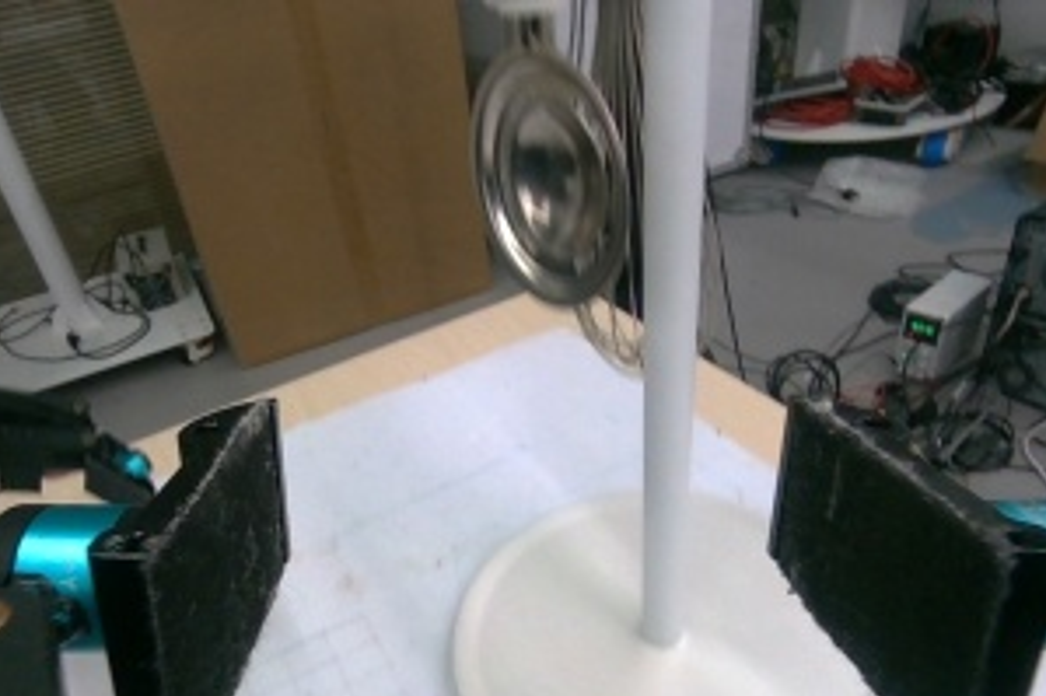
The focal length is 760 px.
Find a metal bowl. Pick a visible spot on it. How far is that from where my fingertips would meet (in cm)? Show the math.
Where the fingertips would meet: pixel (512, 462), depth ≈ 11.2 cm
Metal bowl: pixel (547, 138), depth ≈ 21.5 cm
Ahead = object depth - fingertip depth = 21.5 - 11.2 = 10.3 cm
Right of the fingertips ≈ 1.8 cm
Down from the fingertips ≈ -8.6 cm
Distance = √(ahead² + right² + down²) = √(10.3² + 1.8² + (-8.6)²) = 13.5 cm
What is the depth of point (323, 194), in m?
1.831
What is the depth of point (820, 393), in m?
1.476
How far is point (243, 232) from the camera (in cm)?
180.2
